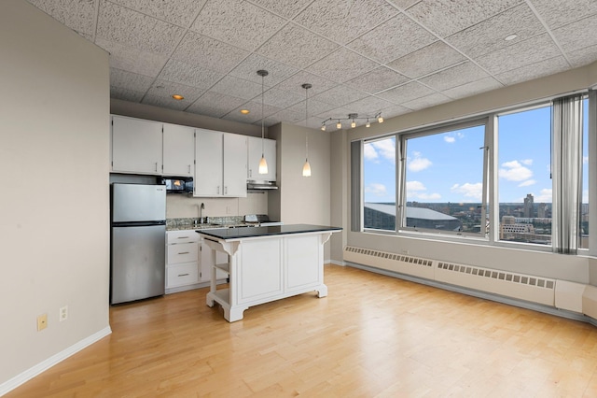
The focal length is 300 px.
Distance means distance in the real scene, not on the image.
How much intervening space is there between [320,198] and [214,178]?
2327mm

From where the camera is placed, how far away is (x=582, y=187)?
11.1 feet

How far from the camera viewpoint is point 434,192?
16.4ft

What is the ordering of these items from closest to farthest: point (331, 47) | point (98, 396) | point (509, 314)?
point (98, 396) < point (331, 47) < point (509, 314)

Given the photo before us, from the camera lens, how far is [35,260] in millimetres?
2322

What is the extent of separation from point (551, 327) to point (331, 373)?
2.59 m

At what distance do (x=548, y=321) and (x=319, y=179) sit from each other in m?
4.19

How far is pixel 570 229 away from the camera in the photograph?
11.2ft

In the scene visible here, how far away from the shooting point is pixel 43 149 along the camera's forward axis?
2.38 meters

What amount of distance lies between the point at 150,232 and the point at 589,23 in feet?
16.6

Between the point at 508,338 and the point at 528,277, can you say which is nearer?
the point at 508,338

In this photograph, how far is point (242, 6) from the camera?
2.28m

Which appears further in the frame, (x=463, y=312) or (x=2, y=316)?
(x=463, y=312)

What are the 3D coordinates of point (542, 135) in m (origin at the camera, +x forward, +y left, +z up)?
(3.79, -3.13, 0.82)

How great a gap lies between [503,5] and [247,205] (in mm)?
4624

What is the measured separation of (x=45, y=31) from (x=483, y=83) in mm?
4618

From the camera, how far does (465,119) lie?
4473mm

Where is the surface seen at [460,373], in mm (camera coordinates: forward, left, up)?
(2307, -1265, -1360)

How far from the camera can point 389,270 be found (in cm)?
523

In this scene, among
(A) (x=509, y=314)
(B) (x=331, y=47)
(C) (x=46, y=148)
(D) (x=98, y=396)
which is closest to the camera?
(D) (x=98, y=396)

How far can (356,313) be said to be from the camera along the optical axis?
3.53 metres

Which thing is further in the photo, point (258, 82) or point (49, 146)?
point (258, 82)

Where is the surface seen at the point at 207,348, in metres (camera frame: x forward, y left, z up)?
(2.69, 0.83, -1.36)
